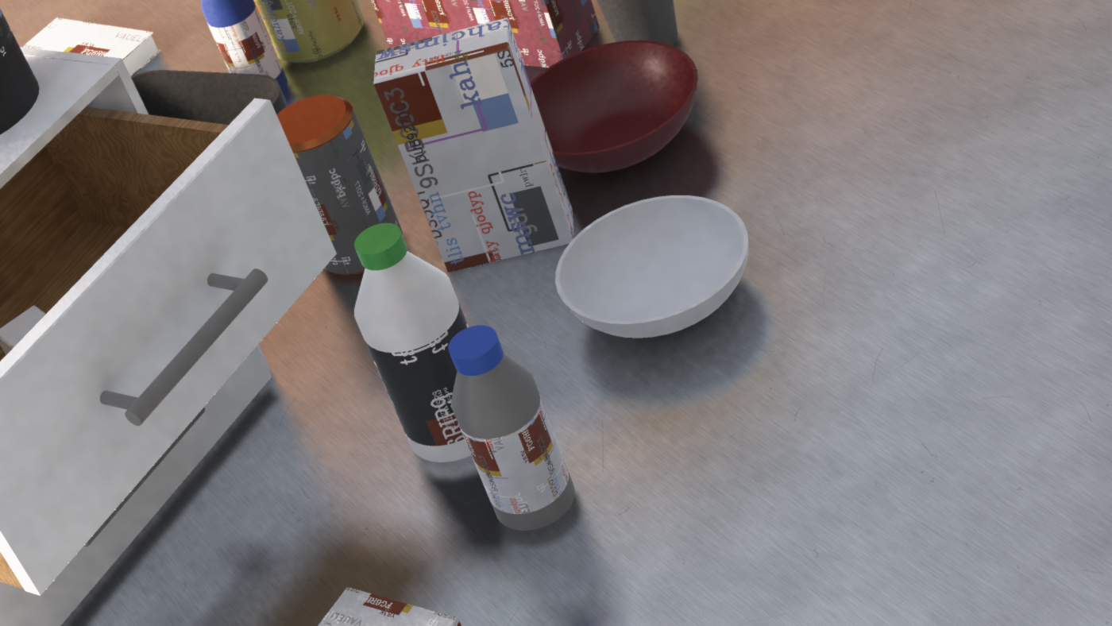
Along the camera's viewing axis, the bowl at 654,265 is 1.46 metres out.
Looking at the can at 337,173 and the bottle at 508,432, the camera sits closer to the bottle.
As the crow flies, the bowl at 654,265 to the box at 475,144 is 0.15 metres.
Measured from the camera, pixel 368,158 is 1.52 metres away.
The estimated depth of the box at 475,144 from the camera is 1.46 metres.
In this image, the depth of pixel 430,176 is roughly 1.47 metres.
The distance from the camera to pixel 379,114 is 1.72 metres.
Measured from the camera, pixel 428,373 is 1.32 metres away.
